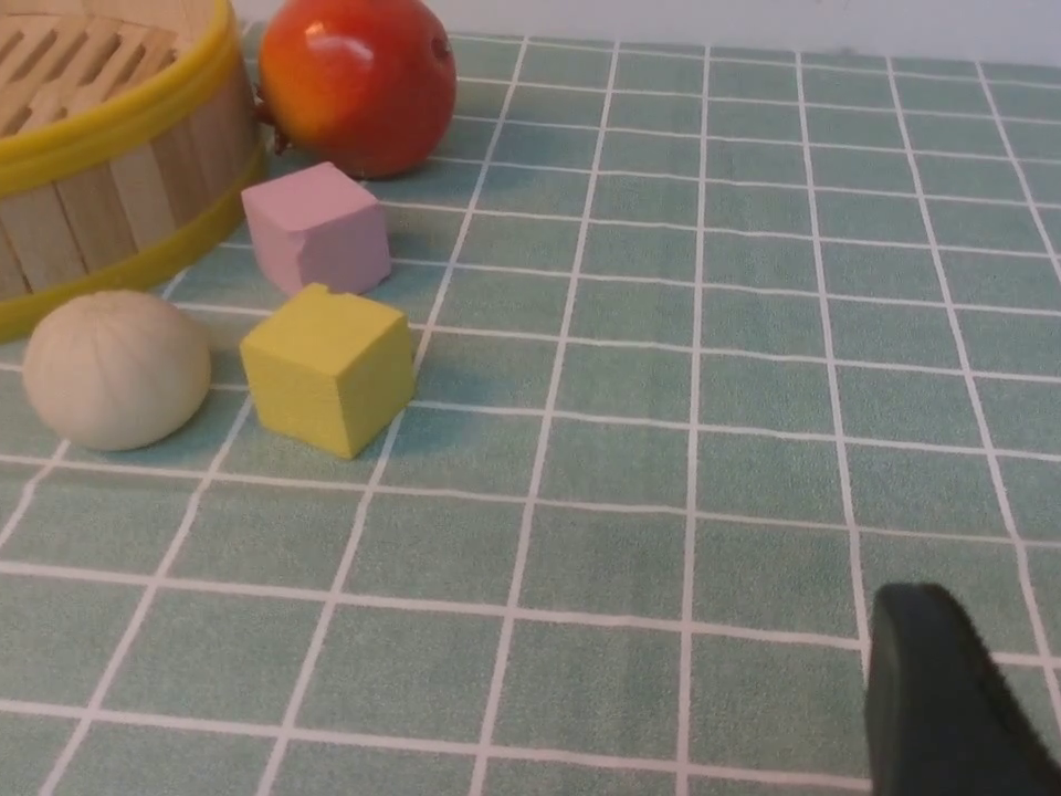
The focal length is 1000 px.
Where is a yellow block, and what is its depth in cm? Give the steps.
Pixel: (325, 352)
Edge pixels: (246, 335), (409, 398)
Size in the image = √((409 - 246)² + (398 - 335)²) = 175 px
Physical size ≈ 5.3 cm
Depth = focal length · physical size / size in the image = 1000 · 5.3 / 175 = 30.3 cm
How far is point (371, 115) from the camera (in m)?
0.386
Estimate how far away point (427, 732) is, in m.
0.245
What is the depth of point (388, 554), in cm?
28.4
